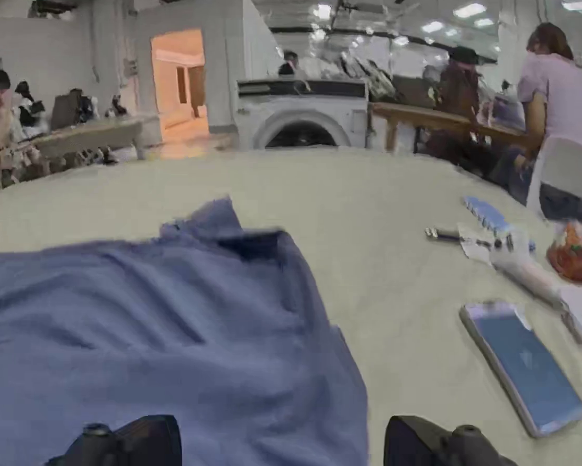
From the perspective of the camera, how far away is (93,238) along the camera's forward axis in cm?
42.1

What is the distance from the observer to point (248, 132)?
133.9cm

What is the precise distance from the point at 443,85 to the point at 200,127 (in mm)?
5684

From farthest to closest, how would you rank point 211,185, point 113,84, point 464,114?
1. point 113,84
2. point 464,114
3. point 211,185

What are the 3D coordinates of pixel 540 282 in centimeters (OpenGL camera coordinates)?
(31.7, -4.6, -28.7)

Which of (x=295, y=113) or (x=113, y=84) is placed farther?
(x=113, y=84)

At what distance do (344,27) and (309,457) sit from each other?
27.069 ft

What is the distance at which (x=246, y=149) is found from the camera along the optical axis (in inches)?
54.23

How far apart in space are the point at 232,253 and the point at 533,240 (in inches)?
19.74

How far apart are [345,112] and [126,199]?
1.022 meters

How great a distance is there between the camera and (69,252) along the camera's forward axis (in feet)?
1.168

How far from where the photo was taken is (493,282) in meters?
0.312

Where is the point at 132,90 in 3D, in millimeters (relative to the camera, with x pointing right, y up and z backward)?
(-3167, 3049, -5200)

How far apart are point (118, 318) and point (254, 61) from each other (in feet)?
22.849

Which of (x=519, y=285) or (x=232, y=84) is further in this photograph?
(x=232, y=84)

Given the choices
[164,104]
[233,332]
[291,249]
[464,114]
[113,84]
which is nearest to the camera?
[233,332]

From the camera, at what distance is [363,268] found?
33.1cm

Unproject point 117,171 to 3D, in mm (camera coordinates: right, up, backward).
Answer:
(-604, 240, -933)

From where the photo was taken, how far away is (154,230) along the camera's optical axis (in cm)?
43.2

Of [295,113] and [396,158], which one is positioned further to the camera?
[295,113]

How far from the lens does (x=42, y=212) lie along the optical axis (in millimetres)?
583

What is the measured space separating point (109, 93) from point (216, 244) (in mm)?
6372

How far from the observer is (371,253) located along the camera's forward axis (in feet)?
1.183
